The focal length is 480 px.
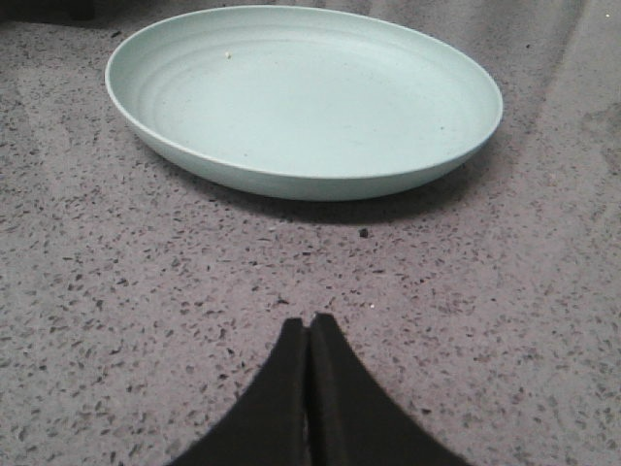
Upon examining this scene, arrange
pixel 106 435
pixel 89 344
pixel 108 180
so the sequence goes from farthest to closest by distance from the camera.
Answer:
pixel 108 180 > pixel 89 344 > pixel 106 435

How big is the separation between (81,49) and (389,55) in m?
0.20

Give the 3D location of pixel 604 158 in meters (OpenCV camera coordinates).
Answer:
(0.162, -0.035, 0.264)

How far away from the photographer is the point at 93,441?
126mm

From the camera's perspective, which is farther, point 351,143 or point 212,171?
point 351,143

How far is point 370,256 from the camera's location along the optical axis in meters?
0.19

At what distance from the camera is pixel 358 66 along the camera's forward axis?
31.7 cm

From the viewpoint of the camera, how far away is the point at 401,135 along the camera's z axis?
0.26 meters

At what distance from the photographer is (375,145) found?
0.810 feet

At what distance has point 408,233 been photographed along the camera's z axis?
200 millimetres

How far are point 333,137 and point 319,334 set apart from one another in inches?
6.43

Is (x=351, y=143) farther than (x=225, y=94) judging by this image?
No

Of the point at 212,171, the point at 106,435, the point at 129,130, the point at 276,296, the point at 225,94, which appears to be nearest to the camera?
the point at 106,435

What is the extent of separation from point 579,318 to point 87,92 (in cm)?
26.1

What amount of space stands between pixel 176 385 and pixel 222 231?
0.222 feet

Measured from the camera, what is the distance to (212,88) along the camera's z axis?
0.907 ft

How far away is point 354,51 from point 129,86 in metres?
0.15

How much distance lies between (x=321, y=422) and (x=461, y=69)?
0.826 ft

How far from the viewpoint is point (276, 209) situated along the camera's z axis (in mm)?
204

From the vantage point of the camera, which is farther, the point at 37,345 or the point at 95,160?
the point at 95,160

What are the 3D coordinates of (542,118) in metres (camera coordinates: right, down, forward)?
(0.144, -0.063, 0.296)

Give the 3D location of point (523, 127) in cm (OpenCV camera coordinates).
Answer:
(12.7, -5.6, 28.4)

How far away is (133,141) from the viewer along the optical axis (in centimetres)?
23.4
